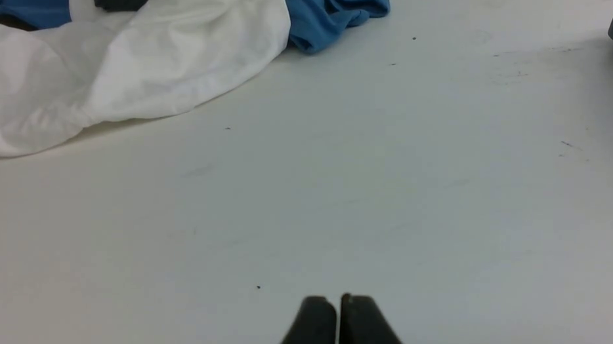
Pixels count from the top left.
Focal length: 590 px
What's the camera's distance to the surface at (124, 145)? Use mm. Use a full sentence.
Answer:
The range from the camera to the surface at (124, 145) is 406 mm.
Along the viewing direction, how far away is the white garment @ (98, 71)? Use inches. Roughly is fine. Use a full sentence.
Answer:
The distance between the lens and the white garment @ (98, 71) is 16 in.
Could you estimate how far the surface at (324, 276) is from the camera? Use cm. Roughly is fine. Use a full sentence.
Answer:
Looking through the camera, the surface at (324, 276) is about 30 cm away.
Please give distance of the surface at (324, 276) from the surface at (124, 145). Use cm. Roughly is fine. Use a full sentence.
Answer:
The segment joining the surface at (324, 276) and the surface at (124, 145) has a length of 18 cm.
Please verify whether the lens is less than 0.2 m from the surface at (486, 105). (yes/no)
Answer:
no
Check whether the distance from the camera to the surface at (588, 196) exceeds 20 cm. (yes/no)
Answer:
yes
